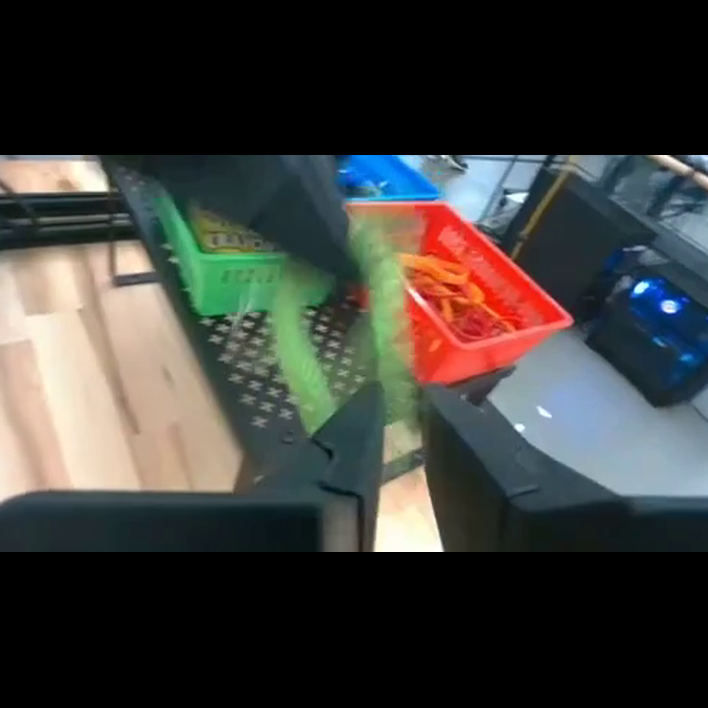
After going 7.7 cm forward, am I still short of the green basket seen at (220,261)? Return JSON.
{"estimate": true}
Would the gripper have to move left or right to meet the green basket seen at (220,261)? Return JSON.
{"estimate": "left"}
